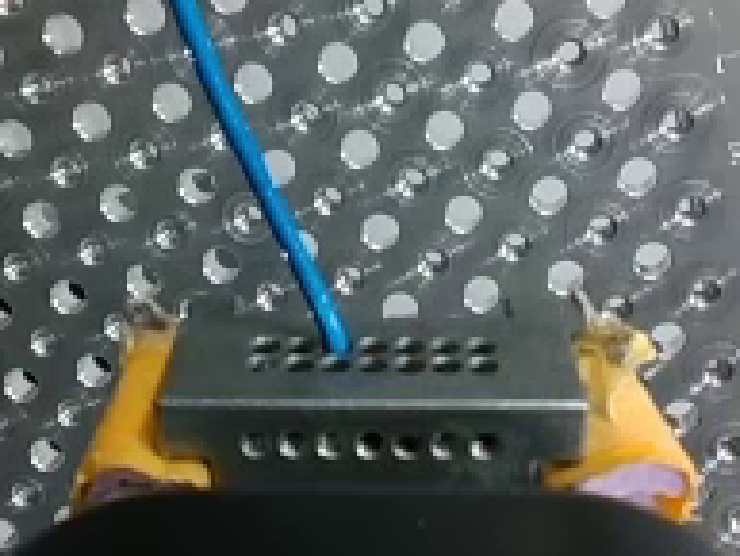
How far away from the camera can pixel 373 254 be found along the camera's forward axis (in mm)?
274

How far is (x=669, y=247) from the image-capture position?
0.875 feet

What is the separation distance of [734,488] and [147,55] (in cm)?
17.5

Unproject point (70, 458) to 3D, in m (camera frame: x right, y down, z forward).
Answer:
(-0.078, 0.047, 0.301)

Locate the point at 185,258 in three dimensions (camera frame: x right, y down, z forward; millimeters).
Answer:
(-45, -5, 281)

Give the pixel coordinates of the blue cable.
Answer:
[220, 97]

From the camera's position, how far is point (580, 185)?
26.4 centimetres

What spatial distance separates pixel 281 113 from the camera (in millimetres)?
267

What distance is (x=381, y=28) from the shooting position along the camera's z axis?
10.21 inches

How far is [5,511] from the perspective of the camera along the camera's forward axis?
1.010 feet

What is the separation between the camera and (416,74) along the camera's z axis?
0.26 m

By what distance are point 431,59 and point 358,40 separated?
0.02 metres

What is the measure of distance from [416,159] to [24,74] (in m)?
0.09

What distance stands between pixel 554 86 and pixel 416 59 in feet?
0.10

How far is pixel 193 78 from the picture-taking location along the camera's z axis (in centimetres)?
26.9

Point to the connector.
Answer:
(366,404)
